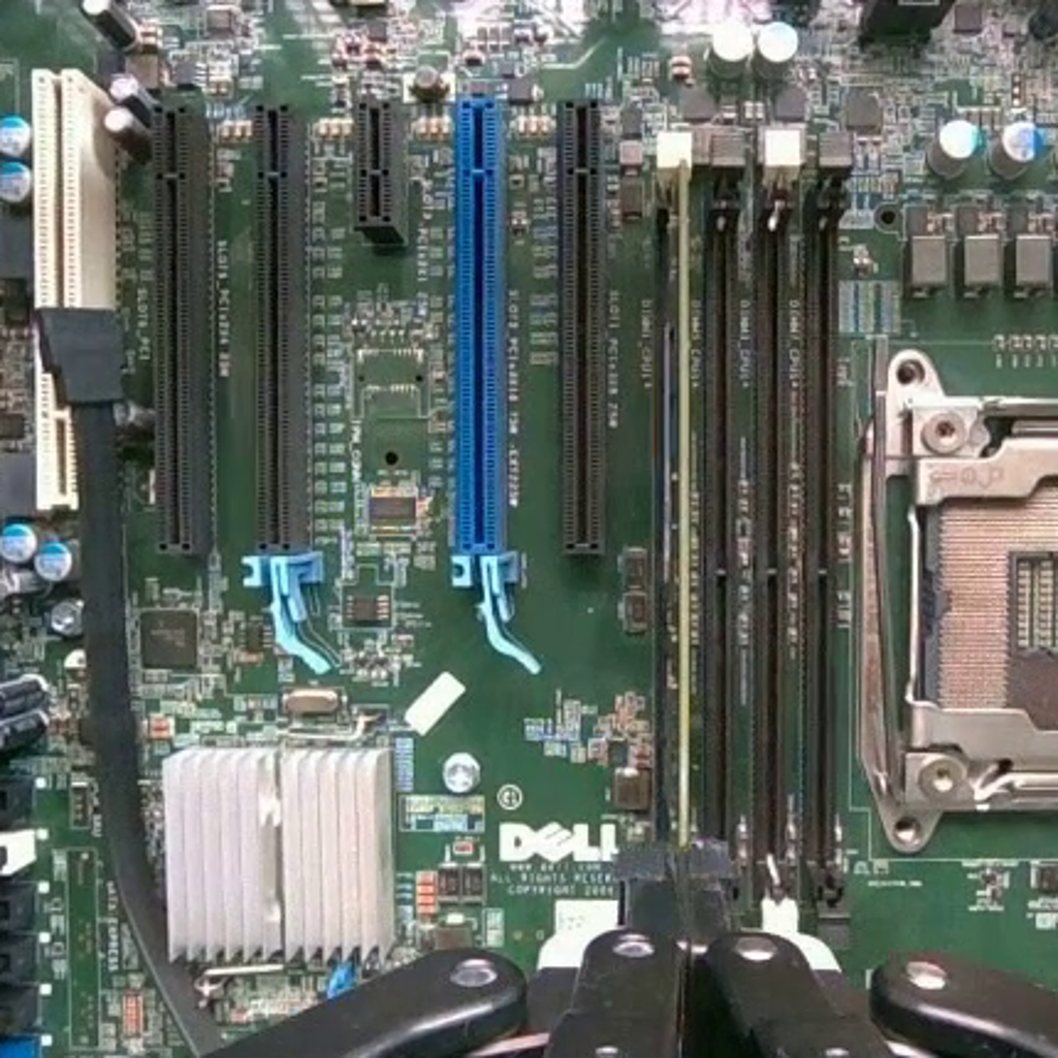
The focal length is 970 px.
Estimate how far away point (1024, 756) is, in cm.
19.5
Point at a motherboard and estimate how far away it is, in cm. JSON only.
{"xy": [741, 424], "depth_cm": 19.9}
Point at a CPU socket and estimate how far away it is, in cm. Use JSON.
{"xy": [1042, 537], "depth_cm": 19.7}
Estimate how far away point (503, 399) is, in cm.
19.7
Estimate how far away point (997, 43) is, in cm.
19.8
